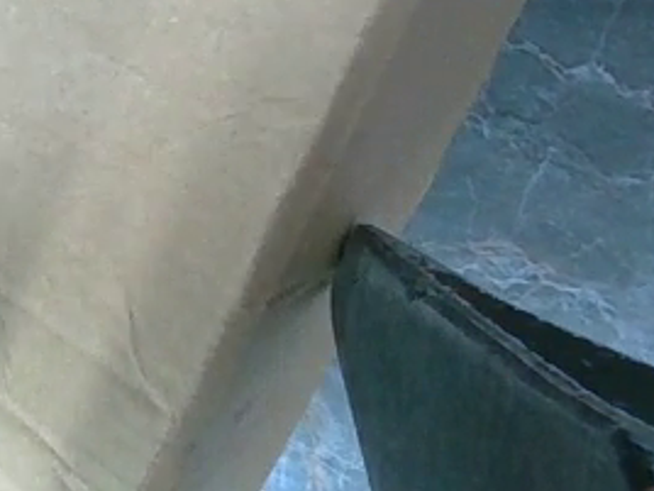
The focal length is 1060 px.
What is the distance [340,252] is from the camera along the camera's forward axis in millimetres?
150

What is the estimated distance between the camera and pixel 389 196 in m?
0.157

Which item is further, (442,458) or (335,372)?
(335,372)

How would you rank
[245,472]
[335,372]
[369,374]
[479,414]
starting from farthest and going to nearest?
[335,372]
[245,472]
[369,374]
[479,414]

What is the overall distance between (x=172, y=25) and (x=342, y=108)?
2.3 cm

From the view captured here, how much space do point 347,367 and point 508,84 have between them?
0.297 ft

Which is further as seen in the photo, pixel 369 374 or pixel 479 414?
pixel 369 374

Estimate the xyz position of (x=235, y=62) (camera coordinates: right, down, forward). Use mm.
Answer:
(-11, -21, 124)

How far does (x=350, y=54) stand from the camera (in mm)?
120

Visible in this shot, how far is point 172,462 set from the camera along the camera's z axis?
13.9 cm

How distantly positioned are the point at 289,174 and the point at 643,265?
11.5 cm

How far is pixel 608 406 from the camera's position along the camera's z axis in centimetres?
9.5

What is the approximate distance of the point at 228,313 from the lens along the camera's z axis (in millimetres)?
131

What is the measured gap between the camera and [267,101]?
0.124 meters

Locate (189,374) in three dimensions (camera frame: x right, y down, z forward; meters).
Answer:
(-0.017, 0.016, 0.134)

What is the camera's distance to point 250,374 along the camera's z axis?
142 mm

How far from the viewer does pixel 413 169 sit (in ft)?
0.534

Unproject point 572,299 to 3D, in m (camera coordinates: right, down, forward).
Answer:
(0.046, 0.010, 0.227)

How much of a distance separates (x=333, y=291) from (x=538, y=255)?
0.082 meters

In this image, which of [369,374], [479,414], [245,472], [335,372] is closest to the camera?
[479,414]

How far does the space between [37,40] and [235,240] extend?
0.120ft

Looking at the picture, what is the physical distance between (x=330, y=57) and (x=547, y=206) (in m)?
0.112
